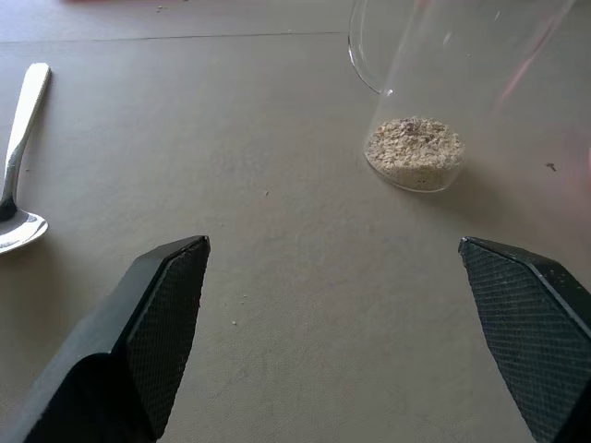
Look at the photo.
Query: Give a pixel on the little oatmeal, and its distance along the optical axis in mm. If something is missing from the image, reply absent.
Result: (413, 150), 226 millimetres
Query: I'd like to know which is nearer the camera: point (171, 77) or point (149, 401).
Result: point (149, 401)
